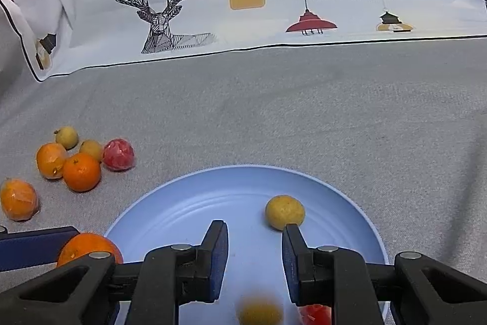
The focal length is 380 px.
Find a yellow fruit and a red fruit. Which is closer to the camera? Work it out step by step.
Yellow fruit: pixel (282, 211), depth ≈ 26.9 cm
Red fruit: pixel (119, 154), depth ≈ 34.7 cm
Comparison: 26.9 < 34.7
Closer: yellow fruit
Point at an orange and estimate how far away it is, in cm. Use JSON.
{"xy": [80, 170], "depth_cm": 32.4}
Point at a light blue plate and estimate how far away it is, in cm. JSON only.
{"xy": [174, 213], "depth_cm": 29.4}
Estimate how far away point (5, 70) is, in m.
0.46
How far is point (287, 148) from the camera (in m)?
0.36
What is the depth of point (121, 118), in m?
0.43
